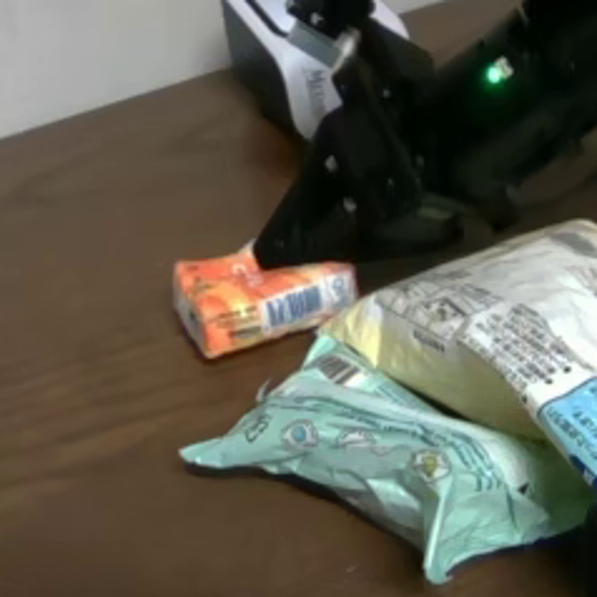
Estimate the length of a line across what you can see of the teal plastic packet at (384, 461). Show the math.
Real span ≈ 10.0 cm
Edge pixels: (262, 402), (541, 538)
Apparent span = √((541 − 262)² + (538 − 402)²) = 310 px
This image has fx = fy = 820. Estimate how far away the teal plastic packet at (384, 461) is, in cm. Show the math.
Depth = focal length × real span / apparent span = 820 × 10.0 / 310 = 26.5 cm
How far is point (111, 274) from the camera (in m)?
0.424
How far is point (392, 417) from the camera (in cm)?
27.0
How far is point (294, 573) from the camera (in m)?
0.265
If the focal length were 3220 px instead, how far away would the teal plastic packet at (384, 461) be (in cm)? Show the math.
Depth = focal length × real span / apparent span = 3220 × 10.0 / 310 = 103.9 cm
